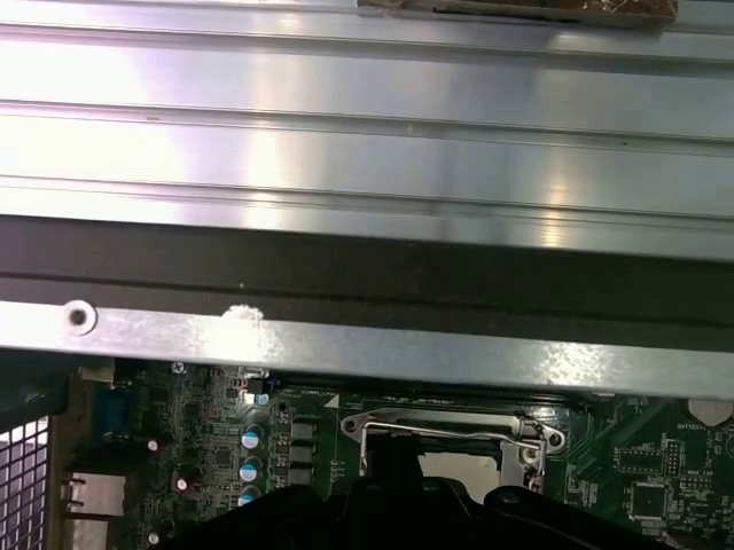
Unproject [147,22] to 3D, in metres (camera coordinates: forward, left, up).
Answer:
(0.227, 0.111, 0.131)

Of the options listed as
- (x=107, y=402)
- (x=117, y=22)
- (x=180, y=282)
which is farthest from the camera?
(x=117, y=22)

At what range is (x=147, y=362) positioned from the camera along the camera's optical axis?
0.704ft

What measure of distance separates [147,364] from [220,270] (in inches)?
7.11

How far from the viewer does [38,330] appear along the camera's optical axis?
6.3cm

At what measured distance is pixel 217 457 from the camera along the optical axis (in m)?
0.213

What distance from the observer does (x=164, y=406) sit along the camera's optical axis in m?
0.215

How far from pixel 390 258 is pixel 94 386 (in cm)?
19.5

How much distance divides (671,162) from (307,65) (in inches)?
7.59

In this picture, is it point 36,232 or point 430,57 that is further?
point 430,57

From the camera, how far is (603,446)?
0.210 meters

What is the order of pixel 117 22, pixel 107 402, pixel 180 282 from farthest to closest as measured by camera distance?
1. pixel 117 22
2. pixel 107 402
3. pixel 180 282

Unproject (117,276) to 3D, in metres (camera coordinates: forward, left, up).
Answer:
(0.061, 0.034, 0.001)

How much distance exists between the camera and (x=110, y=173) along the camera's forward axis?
0.231 meters

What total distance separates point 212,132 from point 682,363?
229 millimetres

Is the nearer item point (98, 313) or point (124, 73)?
point (98, 313)

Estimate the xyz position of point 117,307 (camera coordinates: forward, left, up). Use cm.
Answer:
(6.2, 3.4, -0.4)

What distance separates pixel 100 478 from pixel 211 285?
0.173 metres

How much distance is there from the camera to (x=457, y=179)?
23.6cm

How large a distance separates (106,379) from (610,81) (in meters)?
0.279

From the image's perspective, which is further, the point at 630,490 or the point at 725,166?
the point at 725,166

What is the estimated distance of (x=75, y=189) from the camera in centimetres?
23.1

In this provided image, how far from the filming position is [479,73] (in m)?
0.232
